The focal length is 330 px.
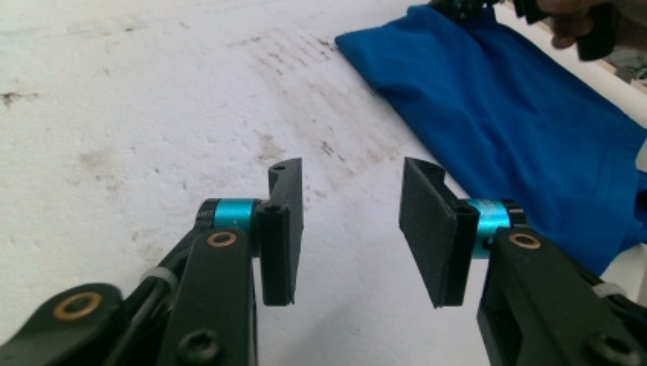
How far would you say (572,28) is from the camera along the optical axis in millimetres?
267

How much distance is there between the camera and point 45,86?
0.507 feet

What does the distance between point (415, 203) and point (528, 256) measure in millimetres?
38

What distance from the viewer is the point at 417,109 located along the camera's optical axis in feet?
0.685

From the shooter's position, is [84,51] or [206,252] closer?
[206,252]

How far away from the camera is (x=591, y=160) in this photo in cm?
22.7

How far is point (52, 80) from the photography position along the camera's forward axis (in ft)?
0.518

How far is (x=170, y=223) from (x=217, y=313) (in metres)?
0.090

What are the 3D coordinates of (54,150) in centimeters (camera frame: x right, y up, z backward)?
(-11.2, 1.4, -13.6)

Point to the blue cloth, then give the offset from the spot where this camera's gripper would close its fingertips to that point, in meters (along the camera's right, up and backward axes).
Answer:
(518, 130), offset (0.125, 0.044, -0.115)

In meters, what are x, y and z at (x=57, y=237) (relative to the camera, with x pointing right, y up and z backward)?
(-0.095, -0.019, -0.117)

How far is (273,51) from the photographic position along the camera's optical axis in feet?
0.724

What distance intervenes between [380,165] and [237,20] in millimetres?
147

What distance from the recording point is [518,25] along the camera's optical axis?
387 millimetres

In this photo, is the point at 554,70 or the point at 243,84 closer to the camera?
the point at 243,84

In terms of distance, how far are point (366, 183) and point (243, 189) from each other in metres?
0.063

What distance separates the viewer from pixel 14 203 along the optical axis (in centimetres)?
12.0

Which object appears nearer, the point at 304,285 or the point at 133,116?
the point at 304,285
